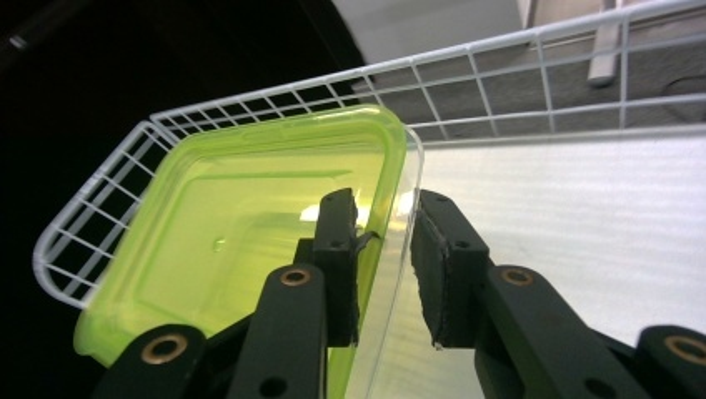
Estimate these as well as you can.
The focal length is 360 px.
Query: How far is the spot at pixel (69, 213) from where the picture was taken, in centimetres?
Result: 27.3 centimetres.
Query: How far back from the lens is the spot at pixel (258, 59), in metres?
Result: 1.333 metres.
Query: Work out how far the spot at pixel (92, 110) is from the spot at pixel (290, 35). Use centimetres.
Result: 64.0 centimetres.
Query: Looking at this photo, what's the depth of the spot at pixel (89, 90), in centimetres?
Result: 100.9 centimetres.
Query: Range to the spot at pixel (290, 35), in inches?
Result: 47.8 inches.
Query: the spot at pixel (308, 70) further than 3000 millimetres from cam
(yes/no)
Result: No.
